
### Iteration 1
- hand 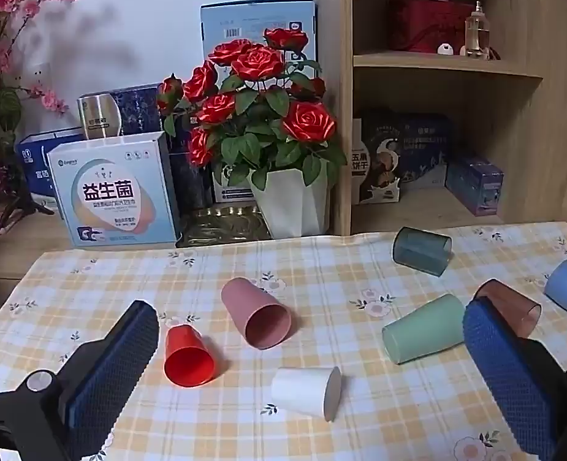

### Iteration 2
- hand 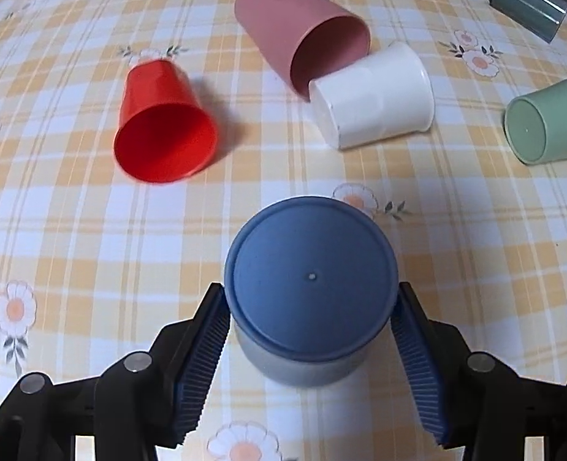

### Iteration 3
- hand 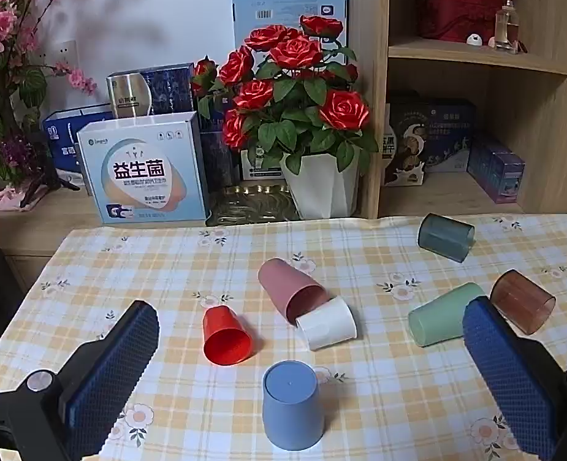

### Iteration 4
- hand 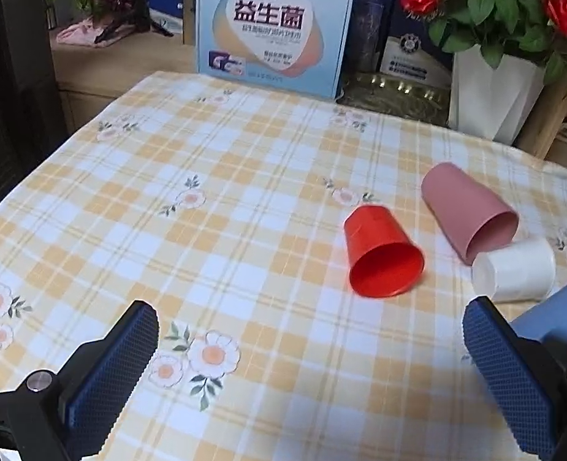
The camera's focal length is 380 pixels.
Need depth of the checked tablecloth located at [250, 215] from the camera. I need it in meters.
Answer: 0.387 metres
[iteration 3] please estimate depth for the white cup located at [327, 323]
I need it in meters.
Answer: 0.490 metres
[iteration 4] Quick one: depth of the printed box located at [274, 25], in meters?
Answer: 0.576 metres
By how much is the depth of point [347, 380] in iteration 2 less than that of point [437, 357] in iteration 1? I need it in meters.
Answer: 0.270 metres
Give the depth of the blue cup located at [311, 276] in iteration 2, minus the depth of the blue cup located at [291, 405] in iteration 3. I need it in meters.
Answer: -0.230 metres
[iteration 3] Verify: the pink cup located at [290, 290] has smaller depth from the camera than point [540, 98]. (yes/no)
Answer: yes
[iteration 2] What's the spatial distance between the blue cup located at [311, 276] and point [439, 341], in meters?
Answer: 0.040 metres
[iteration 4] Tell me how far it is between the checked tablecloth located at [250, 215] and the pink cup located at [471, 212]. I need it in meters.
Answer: 0.221 metres
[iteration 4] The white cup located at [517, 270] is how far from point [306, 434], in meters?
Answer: 0.231 metres
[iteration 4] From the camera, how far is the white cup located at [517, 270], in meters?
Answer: 0.297 metres
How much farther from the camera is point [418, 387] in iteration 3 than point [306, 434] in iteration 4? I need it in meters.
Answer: 0.204 metres
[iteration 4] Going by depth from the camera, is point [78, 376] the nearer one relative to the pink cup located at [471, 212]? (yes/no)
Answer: yes
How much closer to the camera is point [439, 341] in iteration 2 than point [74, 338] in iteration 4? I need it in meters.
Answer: 0.185 metres
